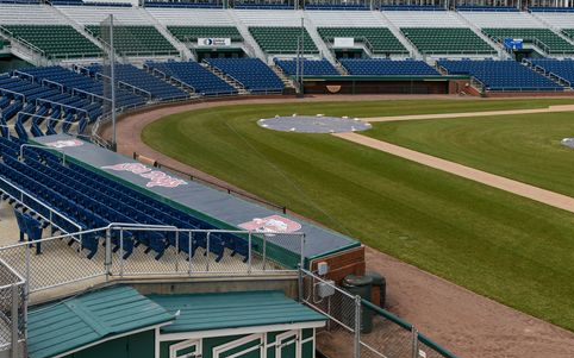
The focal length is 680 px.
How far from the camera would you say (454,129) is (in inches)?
1644

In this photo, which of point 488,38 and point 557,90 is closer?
point 557,90

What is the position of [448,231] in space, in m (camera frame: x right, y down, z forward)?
(4.96, 1.61, 21.54)

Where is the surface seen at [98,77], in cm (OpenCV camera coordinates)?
(-1407, -755, 4934)

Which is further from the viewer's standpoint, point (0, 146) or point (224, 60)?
point (224, 60)

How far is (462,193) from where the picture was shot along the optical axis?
1018 inches

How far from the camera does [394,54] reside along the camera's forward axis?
239 feet

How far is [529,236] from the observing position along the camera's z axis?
836 inches

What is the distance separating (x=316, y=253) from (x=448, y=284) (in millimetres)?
4268

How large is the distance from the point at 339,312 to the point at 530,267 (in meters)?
6.56

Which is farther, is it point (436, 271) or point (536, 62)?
point (536, 62)

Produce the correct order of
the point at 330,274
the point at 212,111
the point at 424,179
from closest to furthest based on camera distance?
1. the point at 330,274
2. the point at 424,179
3. the point at 212,111

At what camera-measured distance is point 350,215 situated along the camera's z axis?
22.7 metres

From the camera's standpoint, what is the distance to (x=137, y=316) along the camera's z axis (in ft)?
36.5

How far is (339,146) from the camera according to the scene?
34476mm

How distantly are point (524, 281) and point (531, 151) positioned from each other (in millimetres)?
18344

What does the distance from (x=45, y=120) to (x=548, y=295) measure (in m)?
25.8

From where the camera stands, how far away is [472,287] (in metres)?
17.3

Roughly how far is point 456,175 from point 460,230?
7.54m

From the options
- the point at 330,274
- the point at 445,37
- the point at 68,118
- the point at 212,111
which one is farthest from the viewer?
the point at 445,37

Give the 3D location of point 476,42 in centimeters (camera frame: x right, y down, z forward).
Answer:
(2109, -1532, 7712)

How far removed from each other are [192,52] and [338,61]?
14.5m

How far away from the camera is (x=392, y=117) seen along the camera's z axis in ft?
153
